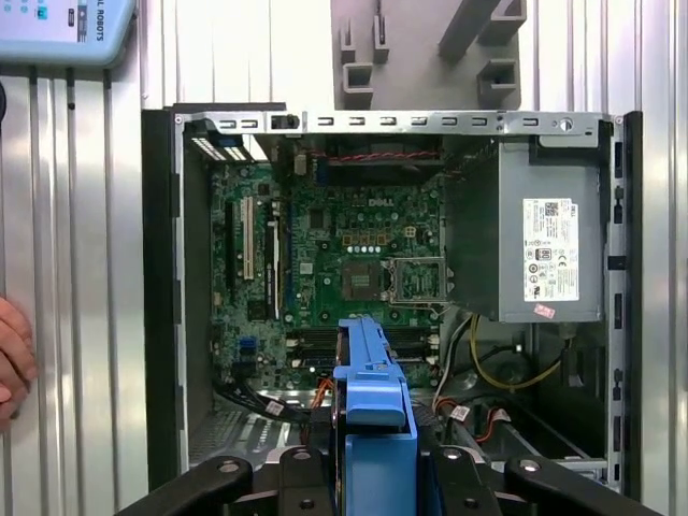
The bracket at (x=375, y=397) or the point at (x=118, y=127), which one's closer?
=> The bracket at (x=375, y=397)
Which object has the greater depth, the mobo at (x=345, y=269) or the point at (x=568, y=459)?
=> The mobo at (x=345, y=269)
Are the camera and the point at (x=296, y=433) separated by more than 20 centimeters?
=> Yes
